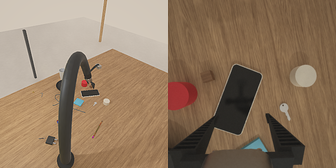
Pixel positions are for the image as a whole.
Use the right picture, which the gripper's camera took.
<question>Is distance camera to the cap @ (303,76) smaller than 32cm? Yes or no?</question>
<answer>Yes</answer>
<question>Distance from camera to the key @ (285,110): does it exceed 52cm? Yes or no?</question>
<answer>No</answer>
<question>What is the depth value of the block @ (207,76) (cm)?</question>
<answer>Close to 22cm.</answer>
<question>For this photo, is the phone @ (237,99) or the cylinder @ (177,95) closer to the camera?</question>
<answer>Pretty sure it's the cylinder.</answer>
